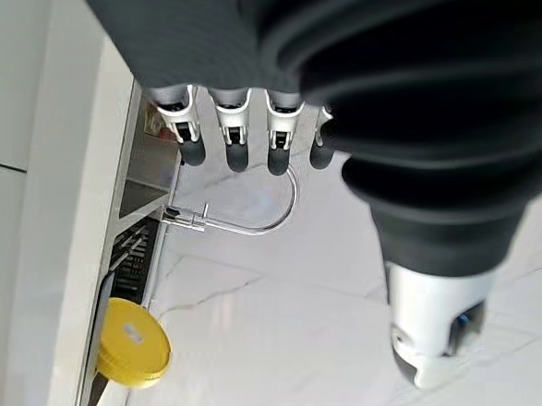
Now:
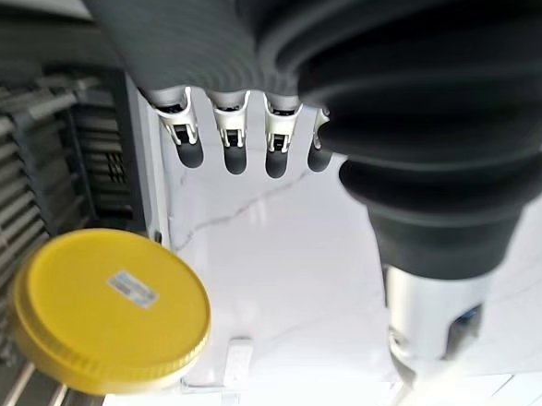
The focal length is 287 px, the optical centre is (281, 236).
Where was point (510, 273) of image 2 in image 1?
hidden
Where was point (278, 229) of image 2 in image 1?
[229, 317]
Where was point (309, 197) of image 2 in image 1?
[254, 296]
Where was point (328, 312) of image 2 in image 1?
[262, 397]
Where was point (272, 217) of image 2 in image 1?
[226, 307]
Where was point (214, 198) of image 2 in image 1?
[187, 289]
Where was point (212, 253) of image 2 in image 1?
[176, 331]
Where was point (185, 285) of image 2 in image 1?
[161, 337]
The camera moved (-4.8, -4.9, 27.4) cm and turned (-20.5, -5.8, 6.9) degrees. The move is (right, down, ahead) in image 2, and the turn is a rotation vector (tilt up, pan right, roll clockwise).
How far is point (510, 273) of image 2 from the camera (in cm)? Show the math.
In image 1: hidden, so can't triangulate
Estimated depth ≈ 74.2 cm
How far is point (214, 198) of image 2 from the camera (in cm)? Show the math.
In image 1: (187, 289)
Lens distortion: small
With the camera's turn undone = (187, 289) rotated by (20.5, 5.8, -6.9) degrees = (220, 194)
Disparity in x = 220 - 214 = 6 px, too small to triangulate
Estimated depth ≈ 57.1 cm
